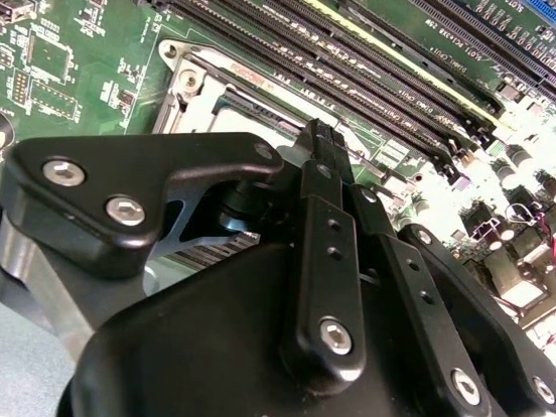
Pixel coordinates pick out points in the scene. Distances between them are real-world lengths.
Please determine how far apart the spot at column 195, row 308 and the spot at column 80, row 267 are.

Just about 0.9 in.

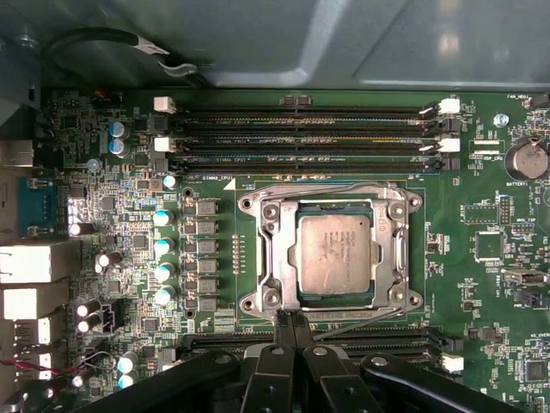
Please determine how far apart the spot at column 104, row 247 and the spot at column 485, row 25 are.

Just about 8.1 in.

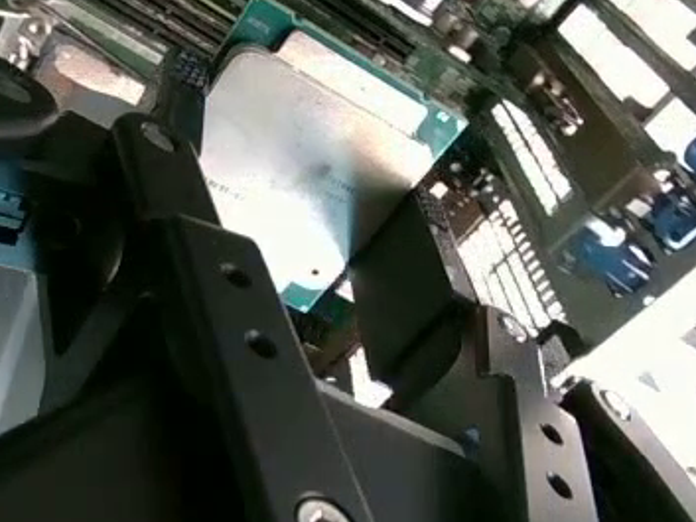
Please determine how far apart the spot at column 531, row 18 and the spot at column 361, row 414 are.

Just about 11.1 in.

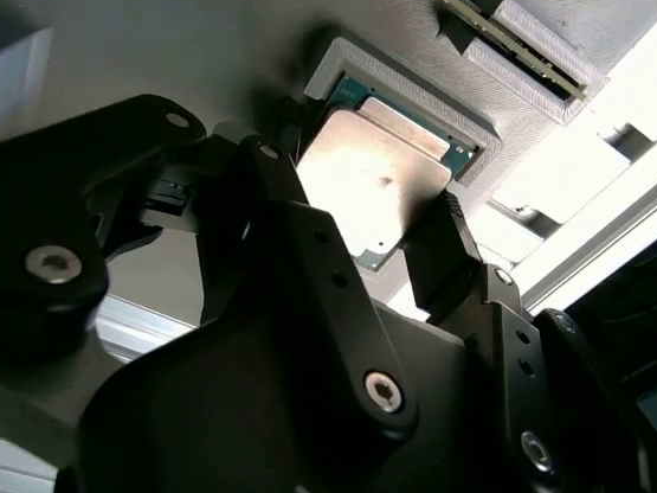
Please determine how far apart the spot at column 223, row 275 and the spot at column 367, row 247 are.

Just about 2.3 in.

